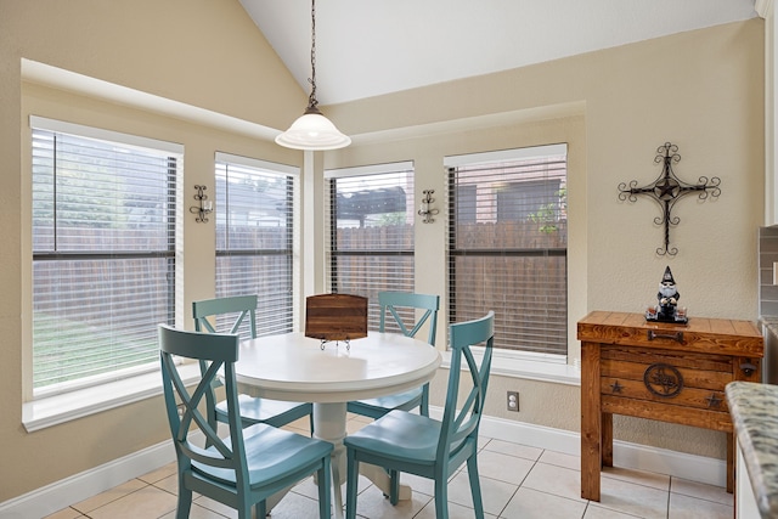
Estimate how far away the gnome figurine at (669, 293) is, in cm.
239.5
